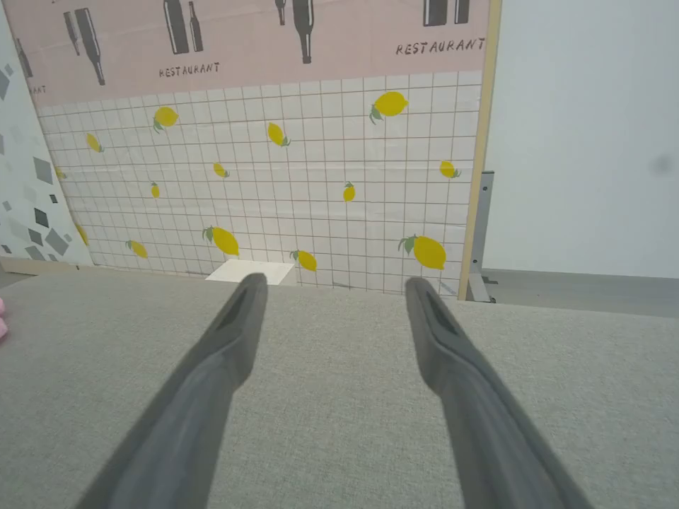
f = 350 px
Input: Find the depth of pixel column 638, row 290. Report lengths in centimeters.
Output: 96 cm
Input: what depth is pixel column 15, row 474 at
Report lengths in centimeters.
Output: 22 cm
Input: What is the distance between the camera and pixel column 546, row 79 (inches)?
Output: 32 in
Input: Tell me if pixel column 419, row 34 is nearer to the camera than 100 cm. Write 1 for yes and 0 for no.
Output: 1
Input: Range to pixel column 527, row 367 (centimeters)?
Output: 29 cm
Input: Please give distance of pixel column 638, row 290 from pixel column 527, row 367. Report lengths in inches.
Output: 37 in
